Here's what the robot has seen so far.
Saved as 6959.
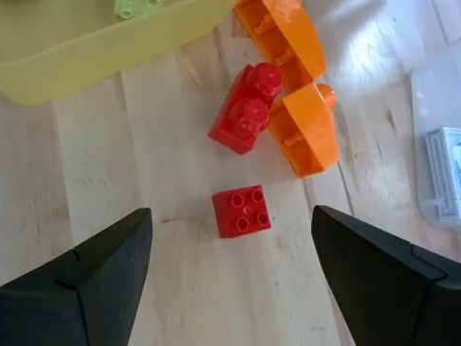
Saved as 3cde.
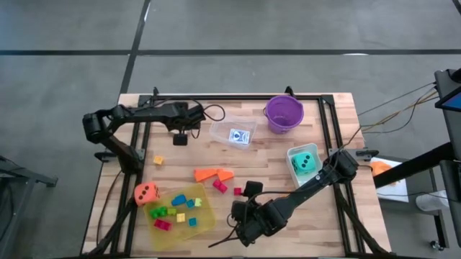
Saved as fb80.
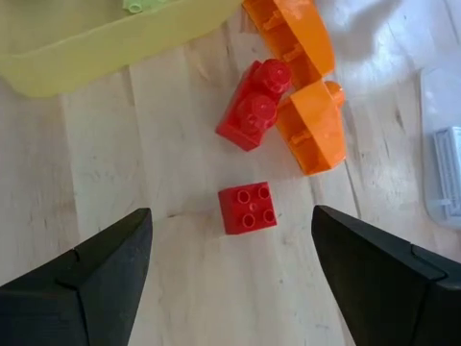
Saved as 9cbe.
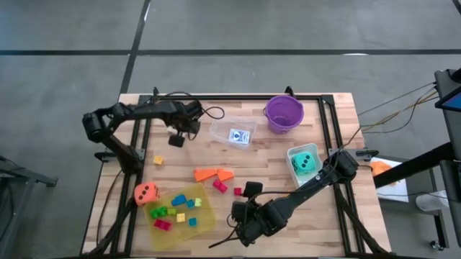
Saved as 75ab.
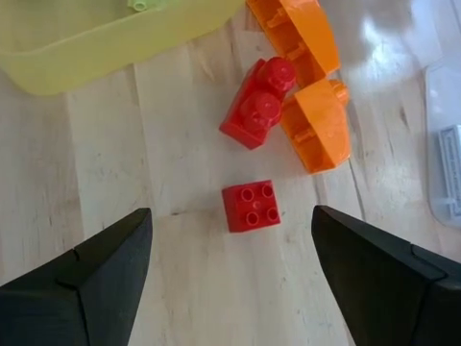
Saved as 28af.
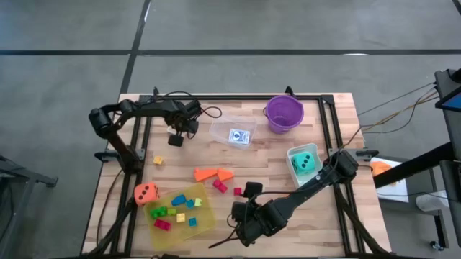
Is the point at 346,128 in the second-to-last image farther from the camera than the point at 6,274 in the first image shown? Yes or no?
yes
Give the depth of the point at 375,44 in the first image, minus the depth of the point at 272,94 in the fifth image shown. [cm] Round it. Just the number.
11
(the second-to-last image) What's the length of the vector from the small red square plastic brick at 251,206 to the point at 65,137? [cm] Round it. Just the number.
13
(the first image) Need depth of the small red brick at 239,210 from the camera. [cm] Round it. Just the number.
21
